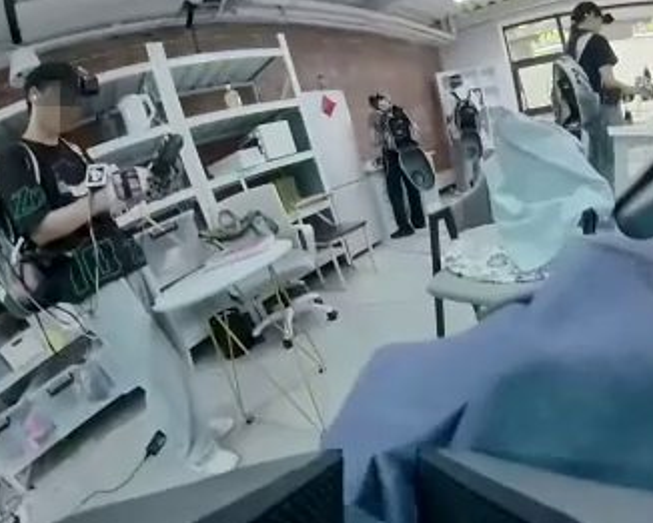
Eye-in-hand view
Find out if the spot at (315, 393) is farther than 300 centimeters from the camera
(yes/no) No.
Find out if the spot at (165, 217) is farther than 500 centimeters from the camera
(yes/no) No.
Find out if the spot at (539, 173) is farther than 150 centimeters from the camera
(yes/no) No.
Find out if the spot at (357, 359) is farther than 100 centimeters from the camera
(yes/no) Yes.
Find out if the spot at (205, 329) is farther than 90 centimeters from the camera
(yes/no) Yes.
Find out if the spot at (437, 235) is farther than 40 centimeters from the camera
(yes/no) Yes.
